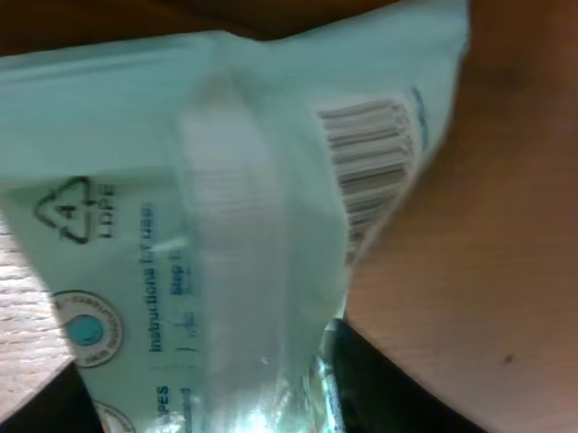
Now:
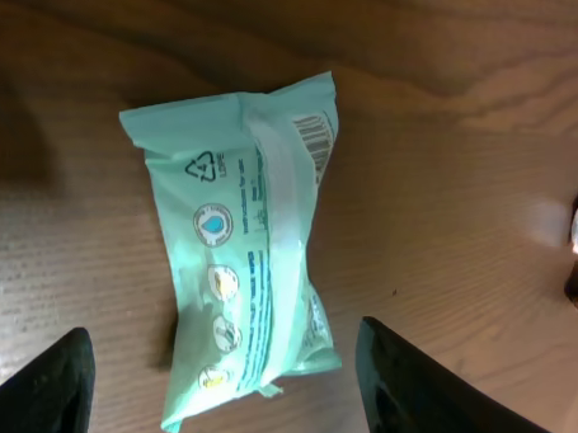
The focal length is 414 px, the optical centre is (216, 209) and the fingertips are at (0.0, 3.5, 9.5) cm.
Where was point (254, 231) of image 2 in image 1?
[176, 351]
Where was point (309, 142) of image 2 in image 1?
[348, 170]
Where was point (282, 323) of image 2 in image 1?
out of view
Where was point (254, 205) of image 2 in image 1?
[177, 302]
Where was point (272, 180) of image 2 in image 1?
[214, 265]
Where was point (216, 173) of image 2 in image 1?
[93, 228]
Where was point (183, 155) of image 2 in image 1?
[30, 178]
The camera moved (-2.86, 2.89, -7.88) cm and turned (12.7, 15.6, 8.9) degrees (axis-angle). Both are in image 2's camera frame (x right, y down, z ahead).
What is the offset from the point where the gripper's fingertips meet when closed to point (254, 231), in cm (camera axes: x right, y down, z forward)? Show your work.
Match in image 1: (176, 351)
Lens distortion: small
Corrected for the turn = (176, 351) rotated by (-12.7, -15.6, -8.9) degrees = (80, 493)
Parallax in y = 493 - 231 = 262 px
Pixels from centre = 493 - 209 = 284 px
Depth = (focal length · move down - pixels from centre · move ahead) / parallax = (414 · 2.89 - 284 · (-7.88)) / 262 = (1196.46 - (-2237.92)) / 262 = 3434.38 / 262 = 13.1 cm
Right of the camera = (x - centre x) · depth / focal length = (254 - 216) · 13.1 / 414 = 1.2 cm
Down from the camera = (y - centre y) · depth / focal length = (231 - 209) · 13.1 / 414 = 0.7 cm
Offset = (right, down, depth) - fingertips = (1.2, 0.7, 13.1) - (0.0, 3.5, 9.5) = (1.2, -2.8, 3.6) cm
Between the fingers? no
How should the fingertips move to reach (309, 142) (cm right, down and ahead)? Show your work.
Match in image 1: (348, 170)
Lens distortion: small
Corrected for the turn = (348, 170) rotated by (-12.7, -15.6, -8.9) degrees = (231, 251)
Parallax in y = 251 - 142 = 109 px
Pixels from centre = 251 - 209 = 42 px
Depth = (focal length · move down - pixels from centre · move ahead) / parallax = (414 · 2.89 - 42 · (-7.88)) / 109 = (1196.46 - (-330.96)) / 109 = 1527.42 / 109 = 14.0 cm
Right of the camera = (x - centre x) · depth / focal length = (309 - 216) · 14.0 / 414 = 3.1 cm
Down from the camera = (y - centre y) · depth / focal length = (142 - 209) · 14.0 / 414 = -2.3 cm
Offset = (right, down, depth) - fingertips = (3.1, -2.3, 14.0) - (0.0, 3.5, 9.5) = (3.1, -5.8, 4.5) cm
Between the fingers? no
